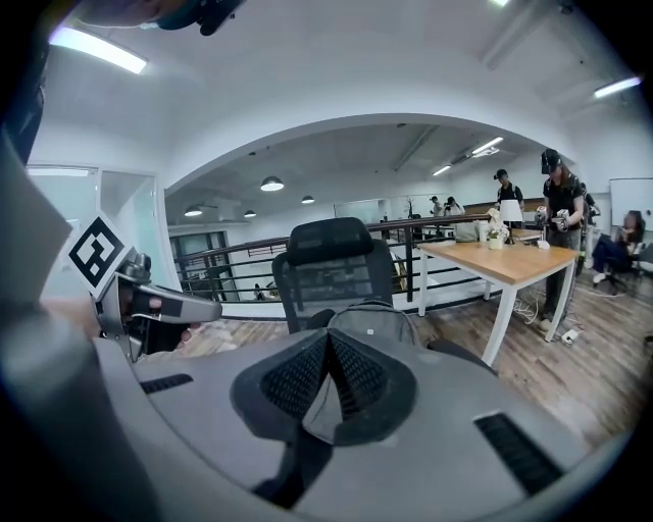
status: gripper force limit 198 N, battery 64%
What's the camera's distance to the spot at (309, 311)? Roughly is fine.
It's roughly 2 ft from the lens.

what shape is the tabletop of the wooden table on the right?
it's a rectangle.

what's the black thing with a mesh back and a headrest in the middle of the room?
it's an office chair.

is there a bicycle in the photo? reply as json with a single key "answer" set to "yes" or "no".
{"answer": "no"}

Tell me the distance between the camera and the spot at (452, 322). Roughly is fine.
I'd estimate 4 ft.

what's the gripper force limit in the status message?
the gripper force limit is 198 N.

